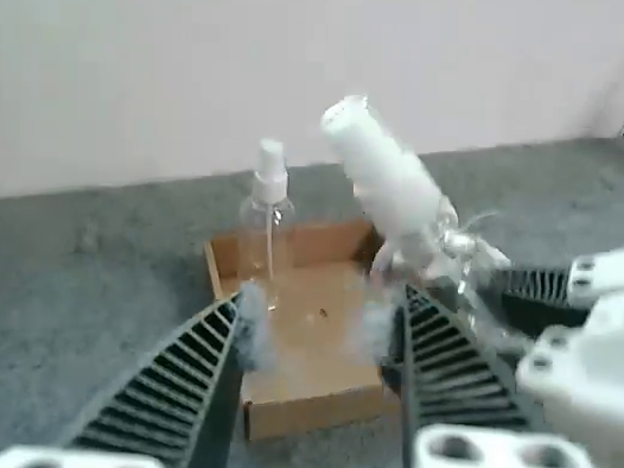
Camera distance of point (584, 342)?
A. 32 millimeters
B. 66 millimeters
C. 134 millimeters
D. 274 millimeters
C
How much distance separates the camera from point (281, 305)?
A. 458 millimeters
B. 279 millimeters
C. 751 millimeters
A
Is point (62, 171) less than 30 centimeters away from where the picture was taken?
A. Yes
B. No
B
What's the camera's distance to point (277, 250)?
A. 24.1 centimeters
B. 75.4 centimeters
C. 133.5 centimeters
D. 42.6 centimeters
D
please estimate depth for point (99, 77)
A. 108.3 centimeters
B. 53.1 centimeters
B
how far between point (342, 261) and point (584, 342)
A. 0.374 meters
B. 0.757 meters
A
